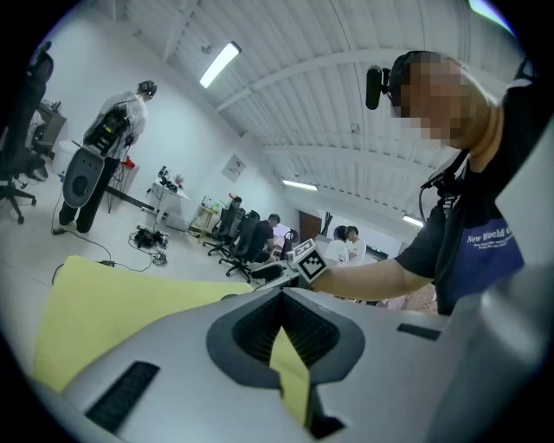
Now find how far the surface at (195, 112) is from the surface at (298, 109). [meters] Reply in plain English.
Straight-line distance, the surface at (298, 109) to the surface at (195, 112): 2.290 m.
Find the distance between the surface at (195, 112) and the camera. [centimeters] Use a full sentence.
From the lens, the surface at (195, 112) is about 210.6 cm away.
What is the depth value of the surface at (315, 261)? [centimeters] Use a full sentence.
The surface at (315, 261) has a depth from the camera of 28.1 cm.
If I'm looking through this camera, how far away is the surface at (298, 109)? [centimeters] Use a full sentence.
From the lens, the surface at (298, 109) is about 179.8 cm away.
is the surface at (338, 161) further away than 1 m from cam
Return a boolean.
true
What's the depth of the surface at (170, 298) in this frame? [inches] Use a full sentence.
The z-distance from the camera to the surface at (170, 298) is 9.6 in.
